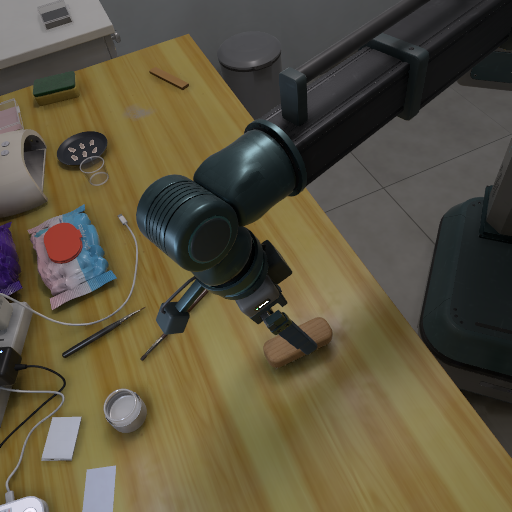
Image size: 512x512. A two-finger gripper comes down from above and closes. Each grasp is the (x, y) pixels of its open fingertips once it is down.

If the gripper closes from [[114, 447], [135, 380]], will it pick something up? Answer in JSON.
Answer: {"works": true}

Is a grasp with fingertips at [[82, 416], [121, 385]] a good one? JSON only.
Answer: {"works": false, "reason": "slips"}

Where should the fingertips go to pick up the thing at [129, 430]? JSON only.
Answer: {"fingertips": [[106, 433], [146, 394]]}

